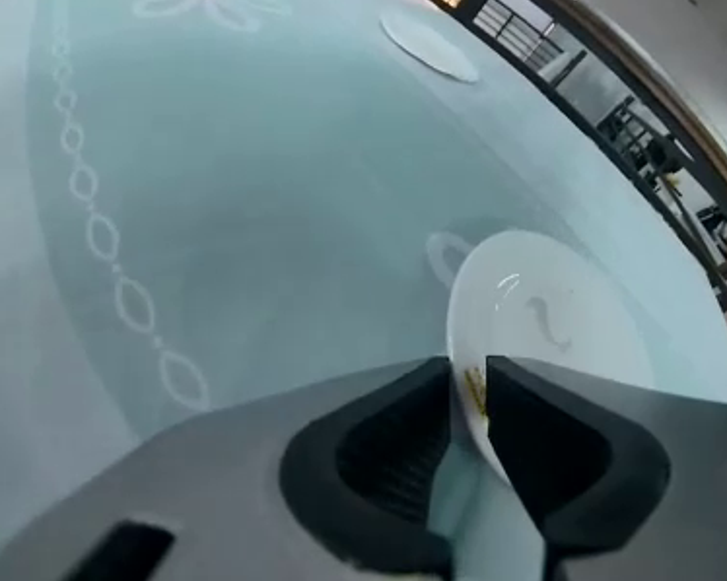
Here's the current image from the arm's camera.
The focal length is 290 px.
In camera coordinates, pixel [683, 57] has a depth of 195.7 cm.
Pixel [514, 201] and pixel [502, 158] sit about 5.9 cm from each other.
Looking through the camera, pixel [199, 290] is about 10.4 cm away.
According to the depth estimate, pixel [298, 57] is 18.1 cm from the camera.
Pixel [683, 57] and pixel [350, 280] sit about 681.9 cm from each other.
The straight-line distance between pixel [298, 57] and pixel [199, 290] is 18.4 cm.
